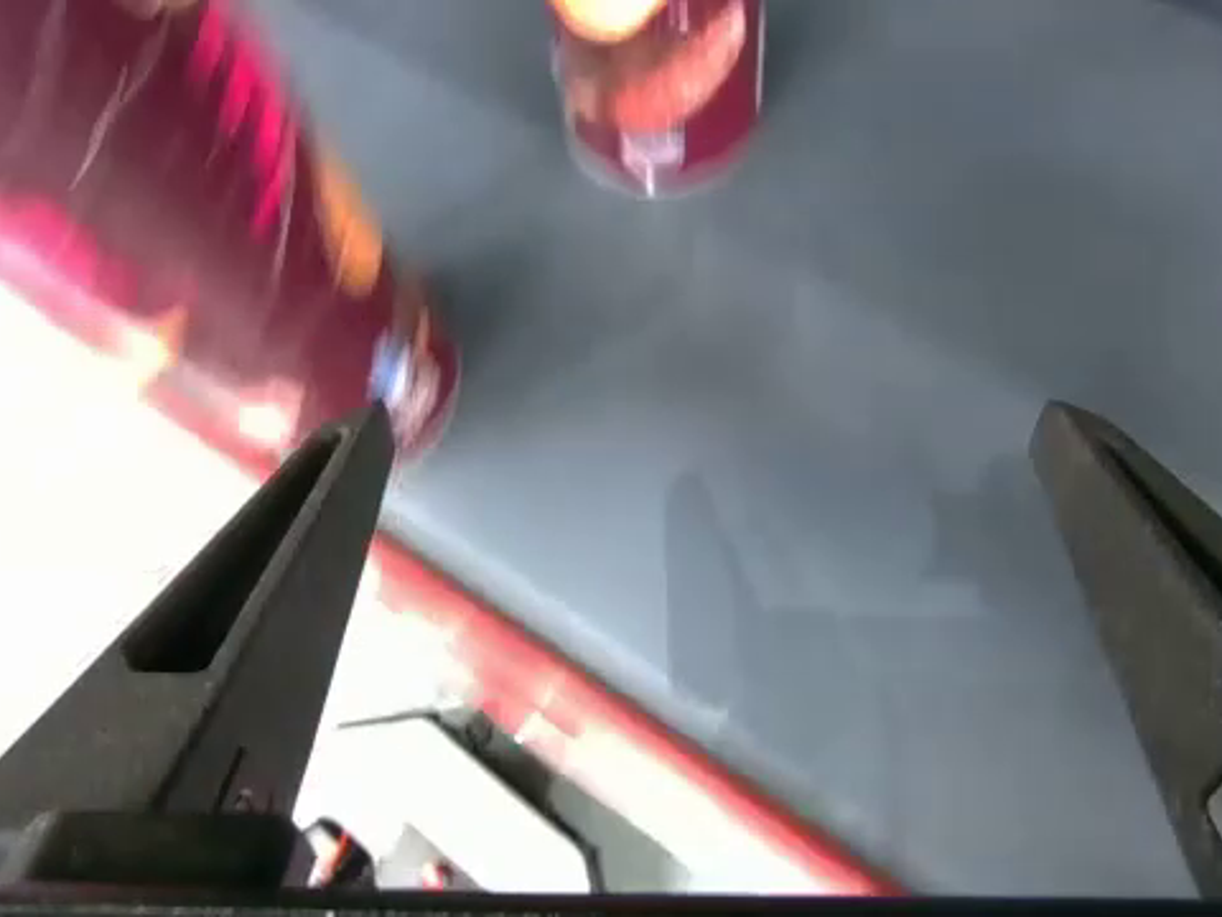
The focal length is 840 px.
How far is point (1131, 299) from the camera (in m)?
0.253
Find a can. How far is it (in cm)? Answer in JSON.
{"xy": [660, 59], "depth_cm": 22.9}
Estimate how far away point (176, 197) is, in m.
0.141
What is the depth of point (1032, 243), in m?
0.261
